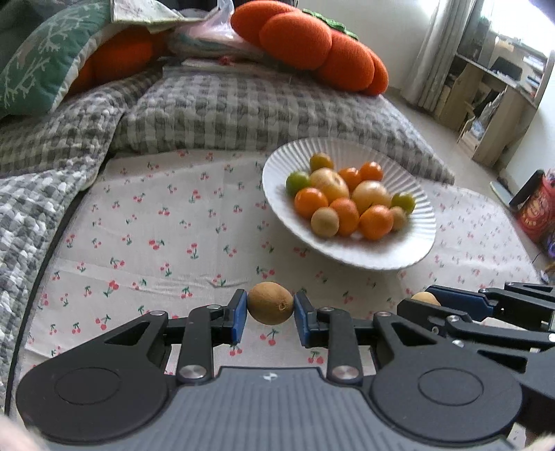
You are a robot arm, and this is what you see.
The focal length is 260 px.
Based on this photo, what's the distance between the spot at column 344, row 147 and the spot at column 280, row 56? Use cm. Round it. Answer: about 21 cm
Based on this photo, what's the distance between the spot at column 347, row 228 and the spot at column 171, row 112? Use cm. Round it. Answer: about 28 cm
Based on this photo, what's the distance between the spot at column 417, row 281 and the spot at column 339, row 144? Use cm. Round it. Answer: about 21 cm
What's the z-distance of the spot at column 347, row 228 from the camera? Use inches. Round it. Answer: about 10 in
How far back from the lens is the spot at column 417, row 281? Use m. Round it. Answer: about 0.26 m
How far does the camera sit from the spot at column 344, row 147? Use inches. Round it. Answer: about 13 in
